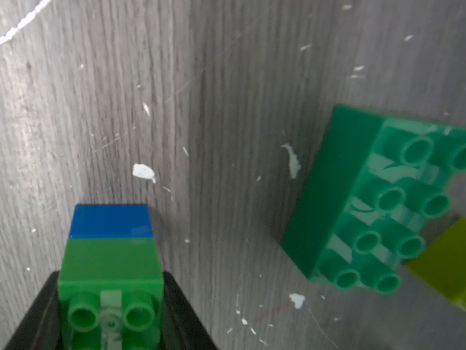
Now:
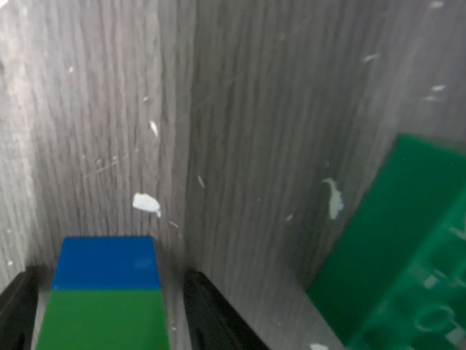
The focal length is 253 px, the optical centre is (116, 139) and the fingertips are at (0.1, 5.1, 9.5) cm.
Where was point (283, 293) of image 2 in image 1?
[261, 247]
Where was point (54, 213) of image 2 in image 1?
[69, 184]
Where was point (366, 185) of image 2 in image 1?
[316, 148]
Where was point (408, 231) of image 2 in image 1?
[344, 177]
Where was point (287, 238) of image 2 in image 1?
[258, 196]
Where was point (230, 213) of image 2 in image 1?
[211, 177]
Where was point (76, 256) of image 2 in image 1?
[87, 216]
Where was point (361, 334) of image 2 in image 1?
[317, 266]
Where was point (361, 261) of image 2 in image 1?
[316, 208]
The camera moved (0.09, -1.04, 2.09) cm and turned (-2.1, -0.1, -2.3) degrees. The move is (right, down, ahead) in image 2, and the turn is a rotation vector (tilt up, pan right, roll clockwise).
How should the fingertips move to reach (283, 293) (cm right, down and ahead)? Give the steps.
Match in image 1: (261, 247)
Lens distortion: small
Without the rotation = (261, 247) rotated by (2.1, 0.1, 2.3) degrees = (255, 242)
Disparity in y = 242 - 293 = -51 px
Pixels from centre = 242 - 139 = 103 px
Depth = (focal length * move down - pixels from centre * move ahead) / disparity = (253 * (-1.04) - 103 * 2.09) / (-51) = (-263.12 - 215.27) / (-51) = -478.39 / (-51) = 9.4 cm
Right of the camera ~ 6.2 cm
Down from the camera ~ 5.3 cm
Offset = (right, down, depth) - fingertips = (6.2, 5.3, 9.4) - (0.1, 5.1, 9.5) = (6.1, 0.2, -0.1) cm
If I closed now, would that point be between the fingertips? no
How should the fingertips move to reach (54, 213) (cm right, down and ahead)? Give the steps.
Match in image 1: (69, 184)
Lens distortion: small
Without the rotation = (69, 184) rotated by (2.1, 0.1, 2.3) degrees = (68, 173)
Disparity in y = 173 - 213 = -40 px
Pixels from centre = 173 - 139 = 34 px
Depth = (focal length * move down - pixels from centre * move ahead) / disparity = (253 * (-1.04) - 34 * 2.09) / (-40) = (-263.12 - 71.06) / (-40) = -334.18 / (-40) = 8.4 cm
Right of the camera ~ -2.1 cm
Down from the camera ~ 2.3 cm
Offset = (right, down, depth) - fingertips = (-2.1, 2.3, 8.4) - (0.1, 5.1, 9.5) = (-2.2, -2.8, -1.1) cm
If I closed now, would that point be between the fingertips? no
